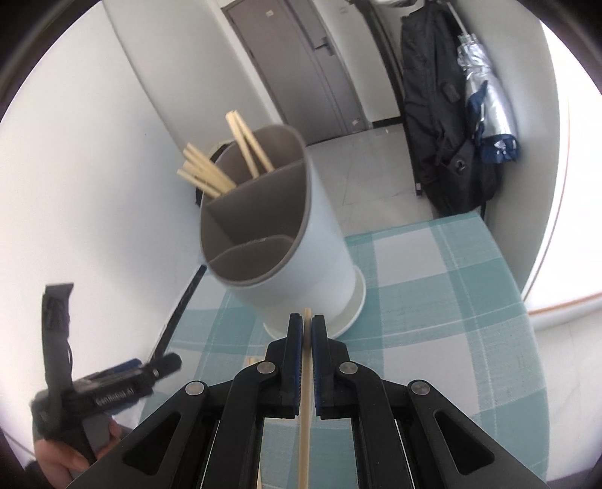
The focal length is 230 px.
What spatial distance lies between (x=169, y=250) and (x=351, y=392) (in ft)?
3.83

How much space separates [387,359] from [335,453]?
9.0 cm

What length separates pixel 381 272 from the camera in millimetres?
244

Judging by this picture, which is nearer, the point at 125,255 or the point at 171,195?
the point at 125,255

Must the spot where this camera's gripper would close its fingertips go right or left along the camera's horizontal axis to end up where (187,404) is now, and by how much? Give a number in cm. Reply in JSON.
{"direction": "left", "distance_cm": 3.9}

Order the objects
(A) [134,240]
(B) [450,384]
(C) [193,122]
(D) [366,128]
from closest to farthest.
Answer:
(B) [450,384]
(A) [134,240]
(C) [193,122]
(D) [366,128]

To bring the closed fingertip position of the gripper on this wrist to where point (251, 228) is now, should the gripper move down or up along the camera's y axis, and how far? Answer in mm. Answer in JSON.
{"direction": "up", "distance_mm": 66}

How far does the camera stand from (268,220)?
190mm

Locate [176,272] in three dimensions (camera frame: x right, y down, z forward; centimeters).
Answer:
(-65.7, 5.9, 103.0)

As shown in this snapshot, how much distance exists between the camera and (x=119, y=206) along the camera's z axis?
75.1cm

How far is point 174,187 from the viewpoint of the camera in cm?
103.4

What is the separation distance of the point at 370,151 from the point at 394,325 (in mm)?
1717

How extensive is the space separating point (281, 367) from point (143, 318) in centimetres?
105.9

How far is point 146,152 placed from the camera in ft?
2.84

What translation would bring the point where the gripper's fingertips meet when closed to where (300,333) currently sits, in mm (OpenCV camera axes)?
(-4, -3, -26)

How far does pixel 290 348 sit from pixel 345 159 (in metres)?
1.76

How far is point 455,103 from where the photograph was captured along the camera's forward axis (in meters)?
0.26

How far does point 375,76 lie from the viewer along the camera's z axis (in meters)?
1.60

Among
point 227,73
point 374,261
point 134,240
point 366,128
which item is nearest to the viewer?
point 374,261

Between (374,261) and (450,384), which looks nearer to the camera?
(450,384)

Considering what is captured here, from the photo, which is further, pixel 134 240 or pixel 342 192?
pixel 342 192

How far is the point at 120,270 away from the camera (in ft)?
2.47

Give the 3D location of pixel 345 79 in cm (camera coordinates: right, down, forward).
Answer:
(36.4, -174.4, 170.0)

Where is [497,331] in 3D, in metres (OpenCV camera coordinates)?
(0.159, 0.059, 0.139)

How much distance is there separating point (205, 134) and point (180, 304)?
42.78 inches

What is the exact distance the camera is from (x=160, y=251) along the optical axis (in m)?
0.95

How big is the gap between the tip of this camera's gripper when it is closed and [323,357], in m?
0.04
